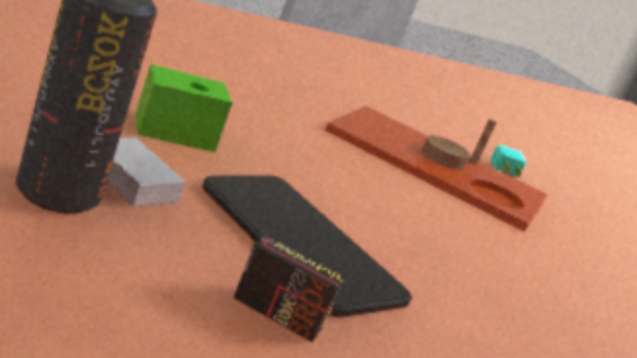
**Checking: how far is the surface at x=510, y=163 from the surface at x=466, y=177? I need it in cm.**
approximately 9 cm

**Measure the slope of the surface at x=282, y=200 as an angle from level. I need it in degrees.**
approximately 0 deg

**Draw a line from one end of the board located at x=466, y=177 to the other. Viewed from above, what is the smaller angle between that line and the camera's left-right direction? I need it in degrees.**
approximately 24 deg

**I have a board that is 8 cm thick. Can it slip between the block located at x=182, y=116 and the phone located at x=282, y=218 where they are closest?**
no

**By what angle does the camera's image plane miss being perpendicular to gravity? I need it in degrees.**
approximately 68 deg

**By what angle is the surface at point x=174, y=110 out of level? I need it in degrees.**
approximately 90 deg

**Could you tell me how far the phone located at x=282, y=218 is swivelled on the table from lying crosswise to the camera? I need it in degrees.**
approximately 50 deg

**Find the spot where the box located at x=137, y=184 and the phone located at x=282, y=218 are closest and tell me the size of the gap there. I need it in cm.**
approximately 3 cm

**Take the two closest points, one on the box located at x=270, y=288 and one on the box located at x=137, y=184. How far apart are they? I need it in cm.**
approximately 9 cm

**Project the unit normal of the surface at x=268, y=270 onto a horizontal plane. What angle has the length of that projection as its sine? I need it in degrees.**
approximately 90 deg

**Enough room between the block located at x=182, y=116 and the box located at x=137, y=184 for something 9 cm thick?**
no

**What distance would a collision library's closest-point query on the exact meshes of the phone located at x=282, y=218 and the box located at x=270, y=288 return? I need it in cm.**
approximately 2 cm

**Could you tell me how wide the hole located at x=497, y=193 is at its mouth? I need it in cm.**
approximately 5 cm

